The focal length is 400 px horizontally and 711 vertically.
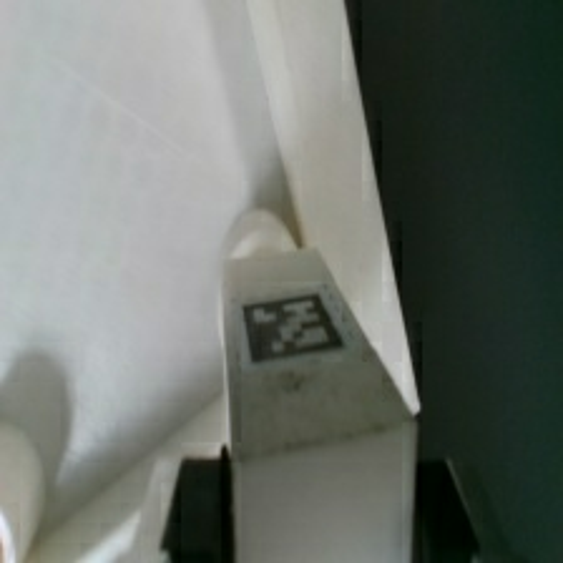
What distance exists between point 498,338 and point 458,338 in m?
0.020

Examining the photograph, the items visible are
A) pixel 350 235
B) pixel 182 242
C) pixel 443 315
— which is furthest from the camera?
pixel 443 315

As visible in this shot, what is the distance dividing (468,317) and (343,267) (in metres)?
0.077

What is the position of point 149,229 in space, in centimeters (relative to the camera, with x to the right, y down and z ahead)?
(-5.4, -1.0, 15.7)

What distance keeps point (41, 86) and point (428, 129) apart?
0.150 metres

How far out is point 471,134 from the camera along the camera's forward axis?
170 mm

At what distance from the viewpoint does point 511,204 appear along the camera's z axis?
0.580ft

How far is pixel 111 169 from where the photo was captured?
0.499 feet

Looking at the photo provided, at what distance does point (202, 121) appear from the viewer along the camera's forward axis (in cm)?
15.4

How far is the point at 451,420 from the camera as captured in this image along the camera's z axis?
0.188m

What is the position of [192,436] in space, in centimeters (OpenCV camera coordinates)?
(-3.7, 3.6, 15.9)

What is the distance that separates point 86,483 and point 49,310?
0.044 m

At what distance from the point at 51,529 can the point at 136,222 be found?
0.083 metres

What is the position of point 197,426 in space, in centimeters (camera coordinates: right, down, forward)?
(-3.6, 3.4, 16.2)

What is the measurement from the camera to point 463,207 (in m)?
0.174

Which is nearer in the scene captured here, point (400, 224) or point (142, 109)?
point (142, 109)

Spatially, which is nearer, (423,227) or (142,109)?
(142,109)

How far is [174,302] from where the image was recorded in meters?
0.162

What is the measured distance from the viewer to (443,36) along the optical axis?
162 millimetres

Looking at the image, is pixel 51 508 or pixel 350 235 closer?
pixel 350 235

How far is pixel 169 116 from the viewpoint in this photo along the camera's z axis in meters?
0.152

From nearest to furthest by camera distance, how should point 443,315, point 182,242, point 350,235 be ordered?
point 350,235 → point 182,242 → point 443,315

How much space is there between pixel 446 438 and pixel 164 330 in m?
0.132
